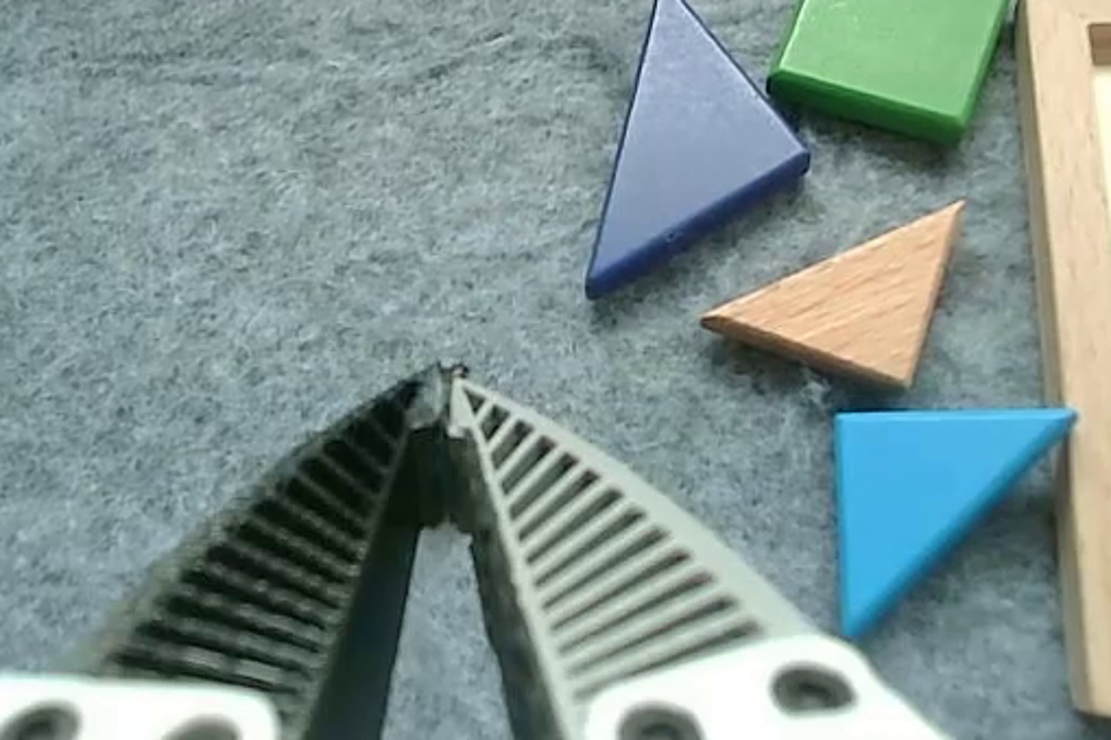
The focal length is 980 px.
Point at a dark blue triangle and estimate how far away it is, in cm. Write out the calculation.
Pixel: (690, 156)
Edges: (621, 137), (793, 181)
Size in pixels = sqrt((793 - 621)^2 + (181 - 137)^2) = 178 px
Real size: about 3.1 cm
Distance = focal length * real size / size in pixels = 980 * 3.1 / 178 = 17.1 cm
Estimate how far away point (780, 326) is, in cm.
16.1
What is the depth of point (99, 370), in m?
0.194
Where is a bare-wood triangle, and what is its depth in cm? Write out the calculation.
Pixel: (863, 304)
Edges: (830, 258), (885, 384)
Size in pixels = sqrt((885 - 830)^2 + (384 - 258)^2) = 137 px
Real size: about 2.2 cm
Distance = focal length * real size / size in pixels = 980 * 2.2 / 137 = 15.7 cm
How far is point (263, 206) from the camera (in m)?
0.200
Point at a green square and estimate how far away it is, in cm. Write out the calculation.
Pixel: (889, 29)
Edges: (799, 6), (992, 62)
Size in pixels = sqrt((992 - 799)^2 + (62 - 6)^2) = 201 px
Real size: about 3.4 cm
Distance = focal length * real size / size in pixels = 980 * 3.4 / 201 = 16.6 cm
